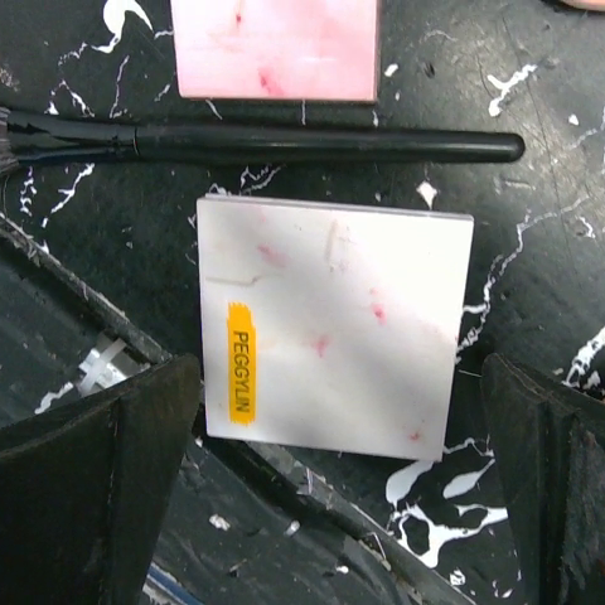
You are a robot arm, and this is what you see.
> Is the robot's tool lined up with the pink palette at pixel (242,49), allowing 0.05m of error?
no
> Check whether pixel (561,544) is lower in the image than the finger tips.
yes
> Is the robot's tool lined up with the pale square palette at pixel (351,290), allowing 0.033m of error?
yes
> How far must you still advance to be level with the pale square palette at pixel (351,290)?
approximately 1.0cm
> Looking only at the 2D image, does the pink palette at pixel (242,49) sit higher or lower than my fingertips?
higher
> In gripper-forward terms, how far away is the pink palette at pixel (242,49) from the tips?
approximately 4.7cm
